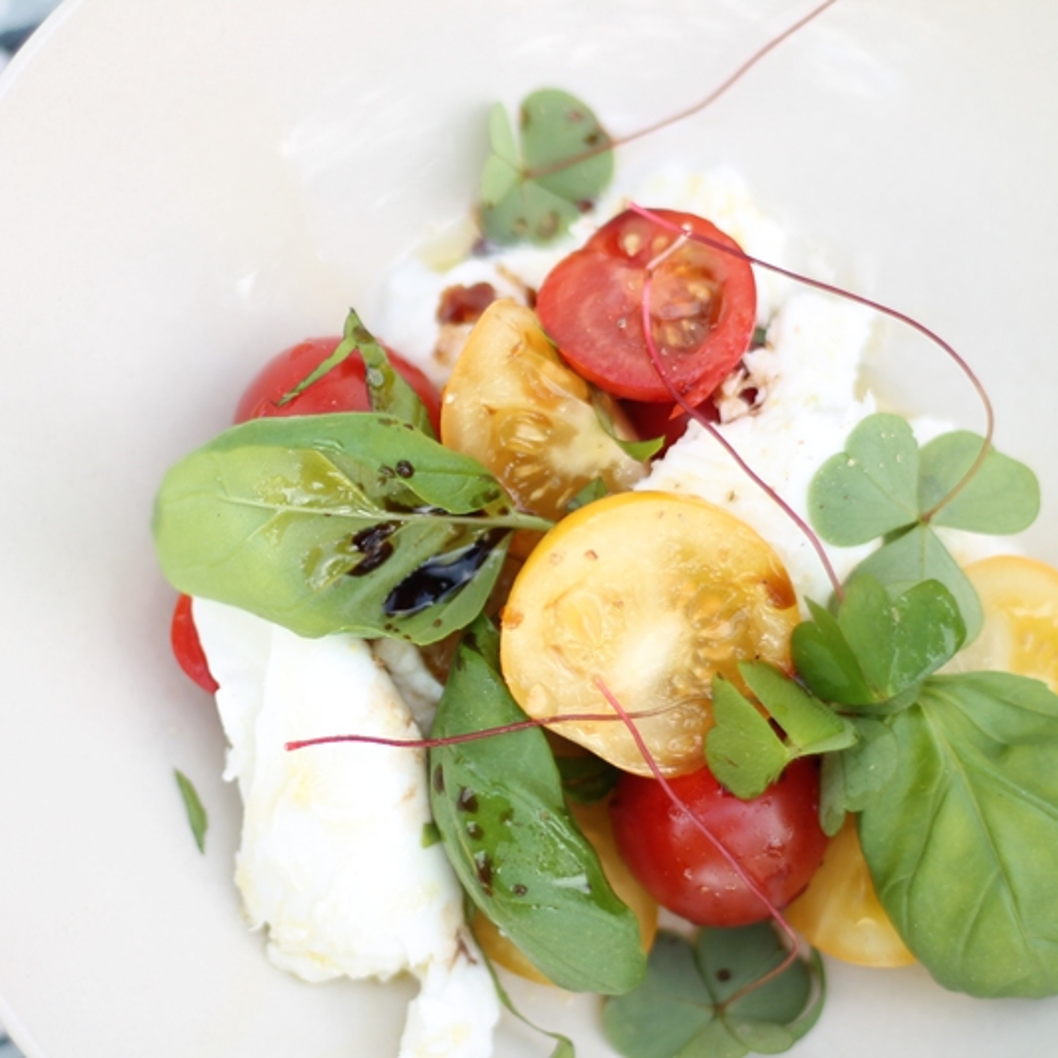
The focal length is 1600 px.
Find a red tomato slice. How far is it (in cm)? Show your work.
Pixel: (675, 300)
Endpoints: (538, 302), (755, 316)
Apparent size = √((755 − 538)² + (316 − 302)²) = 217 px
True size ≈ 3.0 cm
Depth = focal length × true size / apparent size = 1600 × 3.0 / 217 = 22.1 cm
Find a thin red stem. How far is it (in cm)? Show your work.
Pixel: (471, 733)
Endpoints: (288, 749), (677, 705)
Apparent size = √((677 − 288)² + (749 − 705)²) = 391 px
True size ≈ 5.0 cm
Depth = focal length × true size / apparent size = 1600 × 5.0 / 391 = 20.5 cm
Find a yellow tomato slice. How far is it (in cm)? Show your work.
Pixel: (644, 624)
Endpoints: (517, 695), (771, 548)
Apparent size = √((771 − 517)² + (695 − 548)²) = 293 px
True size ≈ 3.8 cm
Depth = focal length × true size / apparent size = 1600 × 3.8 / 293 = 20.8 cm
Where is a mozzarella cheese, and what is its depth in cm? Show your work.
Pixel: (340, 826)
Endpoints: (233, 608), (447, 1053)
Apparent size = √((447 − 233)² + (1053 − 608)²) = 494 px
True size ≈ 6.4 cm
Depth = focal length × true size / apparent size = 1600 × 6.4 / 494 = 20.7 cm
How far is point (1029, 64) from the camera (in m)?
0.229
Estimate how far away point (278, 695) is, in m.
0.206
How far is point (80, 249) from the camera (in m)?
0.213
